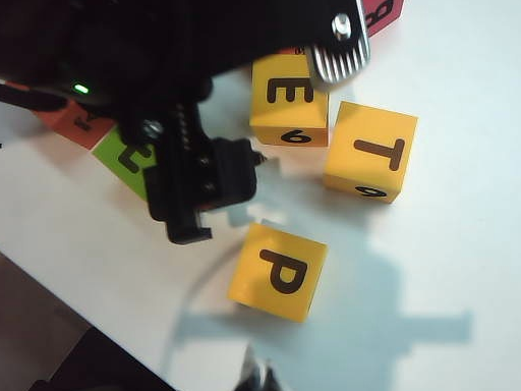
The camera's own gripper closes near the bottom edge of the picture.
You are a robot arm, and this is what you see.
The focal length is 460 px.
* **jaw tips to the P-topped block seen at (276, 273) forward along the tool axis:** 16 centimeters.
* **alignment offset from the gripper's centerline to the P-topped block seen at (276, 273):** 1 centimeter left and 11 centimeters down.
